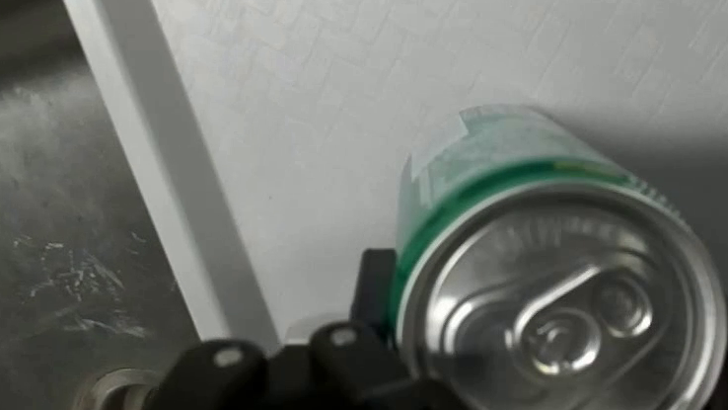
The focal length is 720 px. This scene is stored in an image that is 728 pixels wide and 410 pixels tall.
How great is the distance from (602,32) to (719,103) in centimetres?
3.8

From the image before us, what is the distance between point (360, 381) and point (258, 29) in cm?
15.1

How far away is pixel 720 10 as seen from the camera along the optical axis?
0.631 feet

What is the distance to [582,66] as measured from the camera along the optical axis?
20.6 centimetres

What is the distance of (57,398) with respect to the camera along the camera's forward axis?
1.617 feet

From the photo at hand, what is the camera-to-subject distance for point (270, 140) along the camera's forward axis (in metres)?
0.239

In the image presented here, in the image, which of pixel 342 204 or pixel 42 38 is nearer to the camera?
pixel 342 204

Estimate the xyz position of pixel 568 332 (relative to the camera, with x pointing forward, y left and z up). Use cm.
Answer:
(13.0, -3.7, -2.3)

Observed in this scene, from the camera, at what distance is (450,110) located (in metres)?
0.220

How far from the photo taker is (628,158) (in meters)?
0.210

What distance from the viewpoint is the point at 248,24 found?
9.05 inches

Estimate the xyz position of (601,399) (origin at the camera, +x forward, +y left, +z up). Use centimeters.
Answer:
(13.2, -4.4, -3.6)

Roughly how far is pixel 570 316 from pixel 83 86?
35.4cm

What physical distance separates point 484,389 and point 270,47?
0.138 meters

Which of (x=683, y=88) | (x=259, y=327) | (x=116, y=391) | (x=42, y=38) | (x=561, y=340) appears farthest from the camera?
(x=116, y=391)

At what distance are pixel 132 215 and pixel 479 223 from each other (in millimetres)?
337

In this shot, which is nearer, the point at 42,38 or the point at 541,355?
the point at 541,355

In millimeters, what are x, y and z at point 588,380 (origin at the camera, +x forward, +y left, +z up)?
(131, -41, -32)

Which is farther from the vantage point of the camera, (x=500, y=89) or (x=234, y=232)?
(x=234, y=232)

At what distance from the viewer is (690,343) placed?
12.8 cm

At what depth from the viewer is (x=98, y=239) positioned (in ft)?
1.445

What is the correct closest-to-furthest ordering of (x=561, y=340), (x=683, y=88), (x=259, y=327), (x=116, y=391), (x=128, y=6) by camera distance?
(x=561, y=340)
(x=683, y=88)
(x=128, y=6)
(x=259, y=327)
(x=116, y=391)

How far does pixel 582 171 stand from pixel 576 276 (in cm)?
1.9
